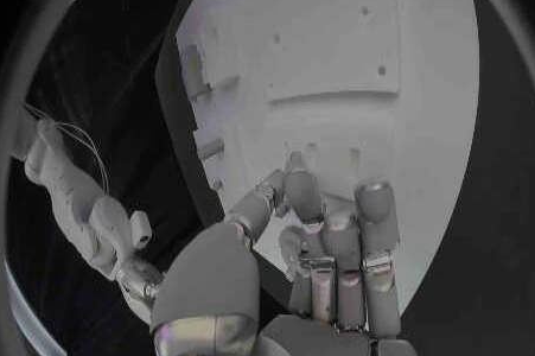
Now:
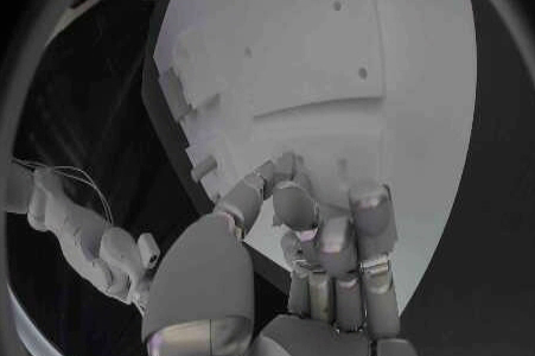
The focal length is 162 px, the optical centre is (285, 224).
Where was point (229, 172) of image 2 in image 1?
[236, 158]
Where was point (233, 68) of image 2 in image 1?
[257, 52]
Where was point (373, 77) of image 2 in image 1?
[390, 75]
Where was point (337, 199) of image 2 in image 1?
[345, 191]
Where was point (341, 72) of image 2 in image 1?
[361, 68]
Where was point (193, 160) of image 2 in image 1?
[199, 143]
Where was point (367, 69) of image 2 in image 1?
[386, 67]
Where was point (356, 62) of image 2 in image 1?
[376, 61]
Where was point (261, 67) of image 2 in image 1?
[286, 53]
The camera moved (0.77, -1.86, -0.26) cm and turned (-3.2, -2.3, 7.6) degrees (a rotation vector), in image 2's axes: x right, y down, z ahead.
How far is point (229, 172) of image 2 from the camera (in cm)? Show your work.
Match in image 1: (236, 158)
Lens distortion: too large to triangulate
Estimated depth ≈ 20.7 cm
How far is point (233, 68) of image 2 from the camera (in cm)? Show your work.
Match in image 1: (257, 52)
Lens distortion: too large to triangulate
Estimated depth ≈ 11.2 cm
